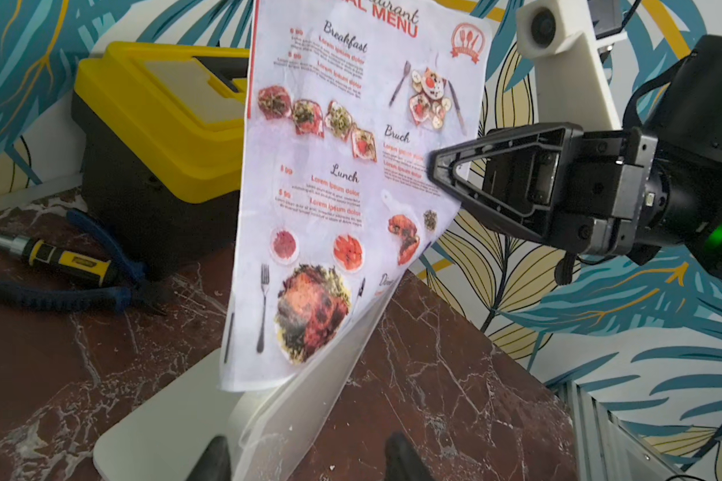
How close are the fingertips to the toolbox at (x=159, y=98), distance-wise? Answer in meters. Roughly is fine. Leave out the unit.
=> 0.31
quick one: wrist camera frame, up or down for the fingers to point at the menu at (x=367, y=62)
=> up
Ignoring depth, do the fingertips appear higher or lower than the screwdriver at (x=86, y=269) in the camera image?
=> lower
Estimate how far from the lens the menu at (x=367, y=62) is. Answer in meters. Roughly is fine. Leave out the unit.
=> 0.19
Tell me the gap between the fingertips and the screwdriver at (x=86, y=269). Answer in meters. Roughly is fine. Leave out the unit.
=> 0.35
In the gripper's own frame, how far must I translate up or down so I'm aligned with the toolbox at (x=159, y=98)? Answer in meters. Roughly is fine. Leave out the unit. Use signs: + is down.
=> -0.03
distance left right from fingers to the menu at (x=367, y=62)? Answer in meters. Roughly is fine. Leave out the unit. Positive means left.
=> -0.03
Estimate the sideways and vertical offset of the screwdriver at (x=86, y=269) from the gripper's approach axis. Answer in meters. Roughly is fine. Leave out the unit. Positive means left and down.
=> [0.21, 0.11]
